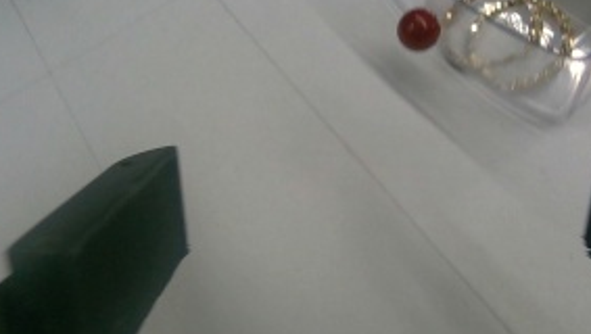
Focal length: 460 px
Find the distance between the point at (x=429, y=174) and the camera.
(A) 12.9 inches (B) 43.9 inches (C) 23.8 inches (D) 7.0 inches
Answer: (D)
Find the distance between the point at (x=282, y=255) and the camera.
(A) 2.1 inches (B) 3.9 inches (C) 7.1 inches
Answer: (C)
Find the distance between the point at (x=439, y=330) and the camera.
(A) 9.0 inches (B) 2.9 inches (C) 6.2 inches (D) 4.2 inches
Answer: (C)
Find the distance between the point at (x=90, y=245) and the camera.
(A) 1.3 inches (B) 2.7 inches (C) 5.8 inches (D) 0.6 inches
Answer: (B)
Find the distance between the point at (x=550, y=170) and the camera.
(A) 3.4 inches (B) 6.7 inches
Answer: (B)
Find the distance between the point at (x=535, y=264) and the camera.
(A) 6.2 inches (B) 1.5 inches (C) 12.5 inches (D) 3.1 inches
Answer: (A)
